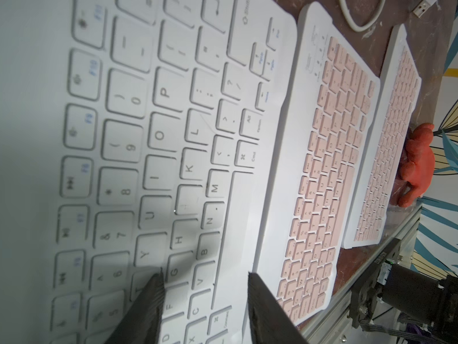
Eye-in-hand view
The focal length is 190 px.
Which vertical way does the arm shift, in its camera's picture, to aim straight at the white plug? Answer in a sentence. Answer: In my own camera frame, to point at the white plug I have to go up.
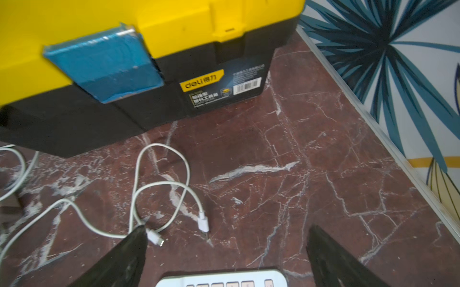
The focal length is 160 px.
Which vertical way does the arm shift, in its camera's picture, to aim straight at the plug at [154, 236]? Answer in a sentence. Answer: In my own camera frame, to point at the plug at [154, 236] I have to go down.
